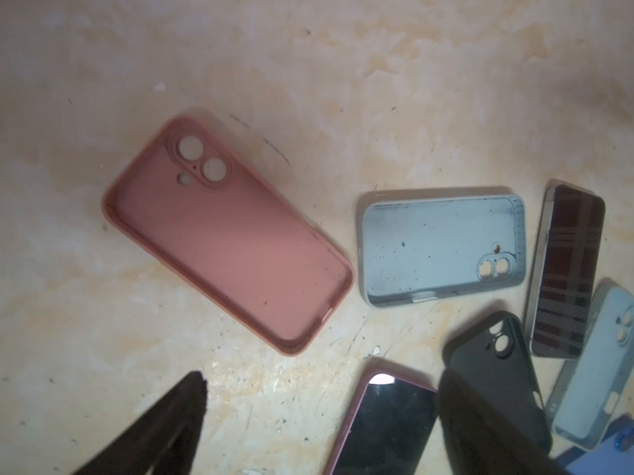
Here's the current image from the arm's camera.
Compute the depth of the whole salmon-pink silicone phone case at (x=231, y=246) in camera coordinates.
A: 2.0 in
B: 12.8 in
C: 6.9 in
D: 3.7 in
C
For this image, is the camera closer to the point at (x=604, y=260) or not, when compared with the point at (x=350, y=190)?
A: Yes
B: No
B
camera to the point at (x=428, y=183) distance pls
A: 8.2 in
B: 4.1 in
A
